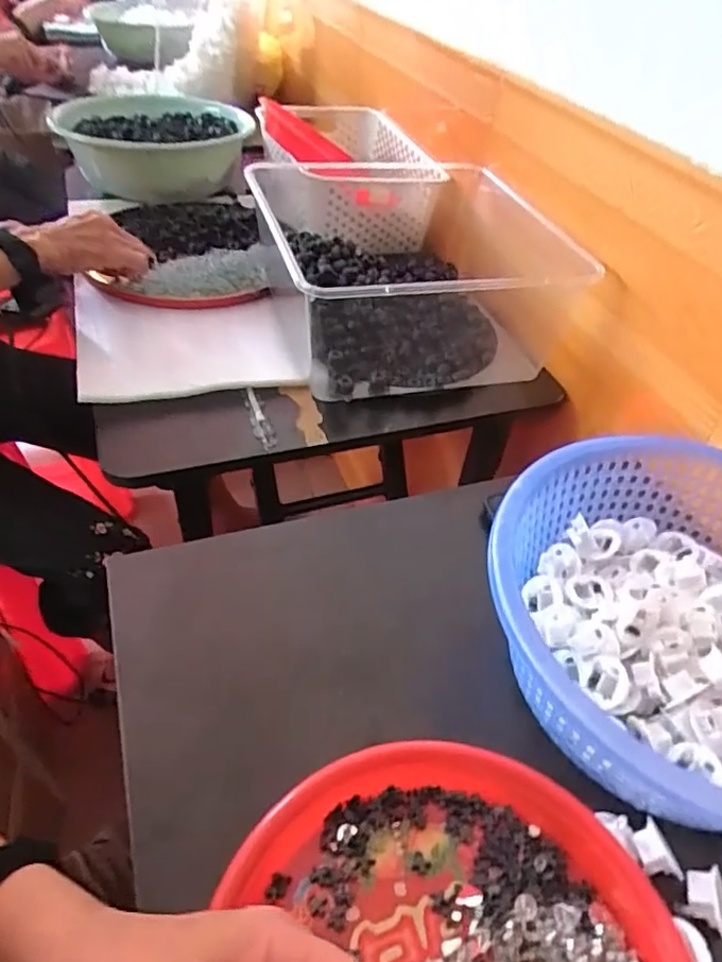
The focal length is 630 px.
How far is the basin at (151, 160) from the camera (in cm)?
92.8
